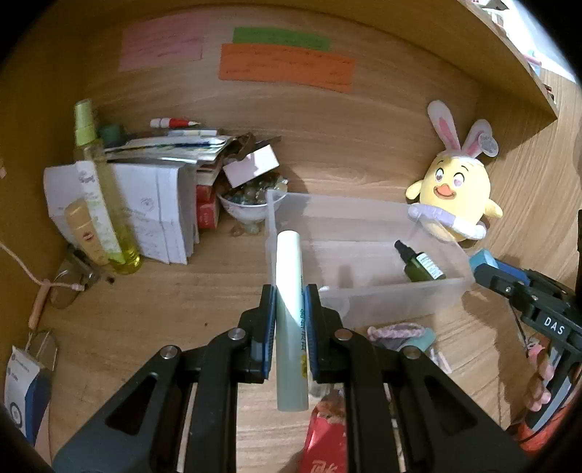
**Question:** ok so the small dark green spray bottle @ (422, 264) and the pale green tube @ (289, 283), which one is further away from the camera in this shot
(1) the pale green tube (2) the small dark green spray bottle
**Answer:** (2) the small dark green spray bottle

**Question:** Is the spot at pixel (259, 321) out past 10 centimeters from the camera?
(1) Yes (2) No
**Answer:** (2) No

**Question:** Of the two, the spot at pixel (166, 227) and the spot at pixel (391, 185), which is closest to the camera?
(1) the spot at pixel (391, 185) (2) the spot at pixel (166, 227)
**Answer:** (2) the spot at pixel (166, 227)

